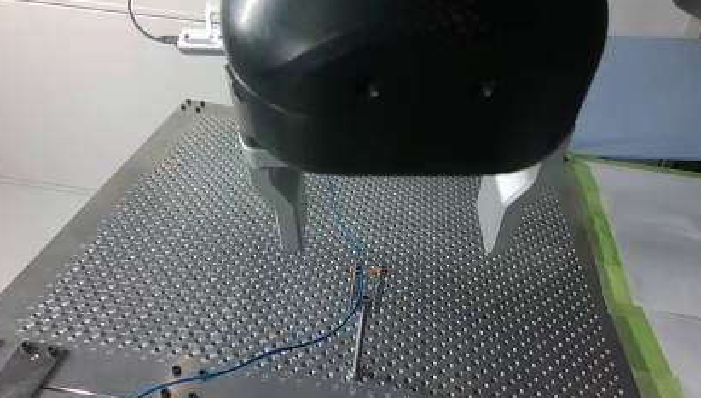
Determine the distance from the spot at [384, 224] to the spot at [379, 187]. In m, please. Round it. It comes to 0.11 metres.
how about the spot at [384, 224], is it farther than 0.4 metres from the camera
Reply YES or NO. YES
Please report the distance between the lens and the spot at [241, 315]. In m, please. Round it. 0.65 metres.
